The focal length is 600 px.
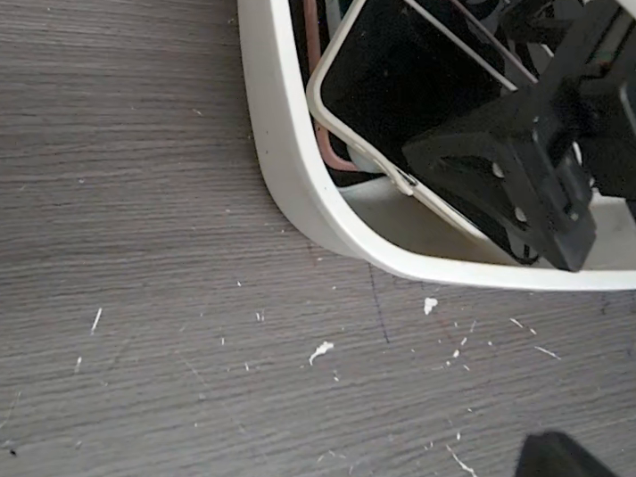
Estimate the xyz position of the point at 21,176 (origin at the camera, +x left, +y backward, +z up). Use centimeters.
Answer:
(12.9, -24.2, 2.5)

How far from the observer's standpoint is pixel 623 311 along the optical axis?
43.5 cm

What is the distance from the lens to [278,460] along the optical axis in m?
0.287

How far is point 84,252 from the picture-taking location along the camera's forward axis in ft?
0.828

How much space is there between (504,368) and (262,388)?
0.495 ft

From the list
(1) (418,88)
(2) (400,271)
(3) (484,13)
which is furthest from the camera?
(3) (484,13)

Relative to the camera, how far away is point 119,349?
25.6 centimetres

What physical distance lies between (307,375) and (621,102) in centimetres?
17.7

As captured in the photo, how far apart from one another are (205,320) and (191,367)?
0.020 metres

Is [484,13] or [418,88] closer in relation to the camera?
[418,88]

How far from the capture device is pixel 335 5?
1.026ft

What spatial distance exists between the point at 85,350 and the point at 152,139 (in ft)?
0.311

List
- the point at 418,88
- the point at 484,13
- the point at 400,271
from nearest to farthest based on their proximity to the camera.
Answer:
the point at 400,271, the point at 418,88, the point at 484,13

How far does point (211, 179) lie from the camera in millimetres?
291

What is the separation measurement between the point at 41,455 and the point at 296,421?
11.4cm

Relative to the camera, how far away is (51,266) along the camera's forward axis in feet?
0.801

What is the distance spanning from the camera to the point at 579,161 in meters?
0.220

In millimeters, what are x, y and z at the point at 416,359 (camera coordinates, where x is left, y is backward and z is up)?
(-47, -338, -56)

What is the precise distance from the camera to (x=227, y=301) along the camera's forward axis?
0.286 metres

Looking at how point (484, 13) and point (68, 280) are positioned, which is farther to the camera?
point (484, 13)

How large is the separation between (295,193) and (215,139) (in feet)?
0.219

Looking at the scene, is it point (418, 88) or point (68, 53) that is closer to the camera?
point (68, 53)

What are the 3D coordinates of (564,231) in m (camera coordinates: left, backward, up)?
(-0.083, -0.226, 0.005)
